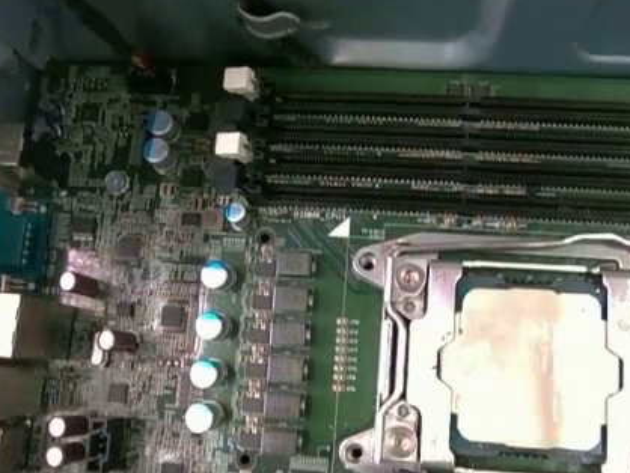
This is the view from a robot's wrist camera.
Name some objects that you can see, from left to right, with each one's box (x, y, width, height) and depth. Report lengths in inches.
- silver capacitor: [143, 137, 35, 38], 7.2 in
- silver capacitor: [146, 108, 35, 35], 7.3 in
- silver capacitor: [184, 399, 39, 36], 6.7 in
- silver capacitor: [188, 357, 40, 33], 6.8 in
- silver capacitor: [194, 310, 38, 32], 6.9 in
- silver capacitor: [199, 259, 38, 32], 6.9 in
- silver capacitor: [223, 199, 29, 31], 7.1 in

